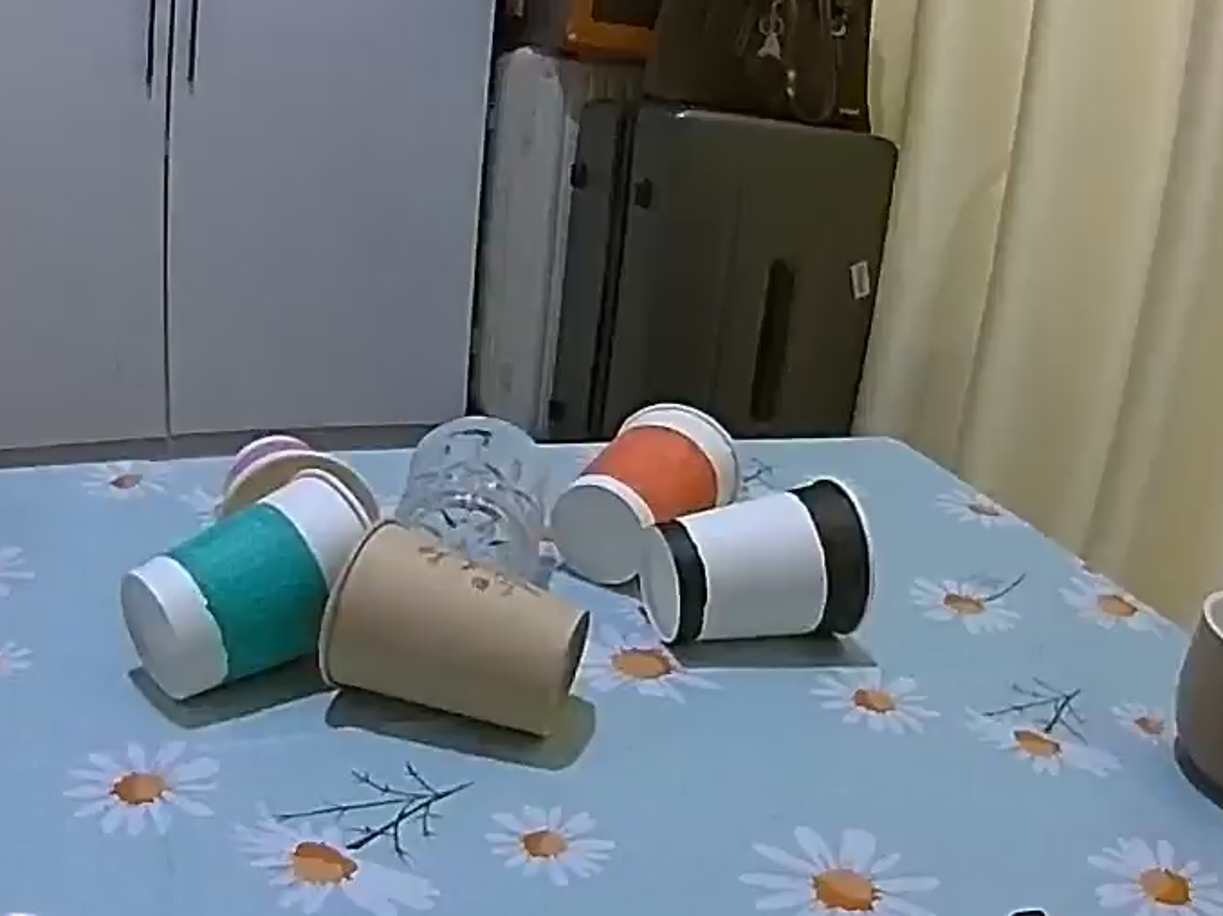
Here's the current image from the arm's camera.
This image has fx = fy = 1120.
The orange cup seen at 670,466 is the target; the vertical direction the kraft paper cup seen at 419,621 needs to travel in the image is up.
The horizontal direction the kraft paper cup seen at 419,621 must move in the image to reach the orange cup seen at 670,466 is right.
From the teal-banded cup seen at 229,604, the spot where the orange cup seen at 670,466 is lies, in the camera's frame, 18.4 centimetres right, 7.1 centimetres up and 14.2 centimetres forward.
